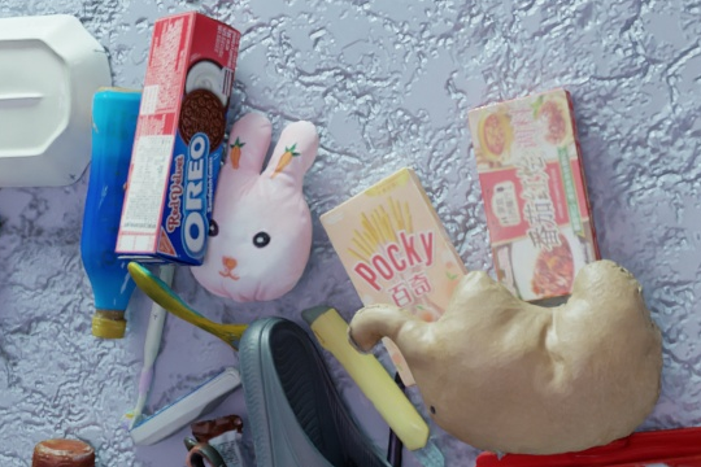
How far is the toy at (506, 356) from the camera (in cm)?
87.5
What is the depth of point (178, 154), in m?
0.966
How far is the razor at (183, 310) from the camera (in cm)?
101.3
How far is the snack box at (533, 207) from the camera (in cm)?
90.0
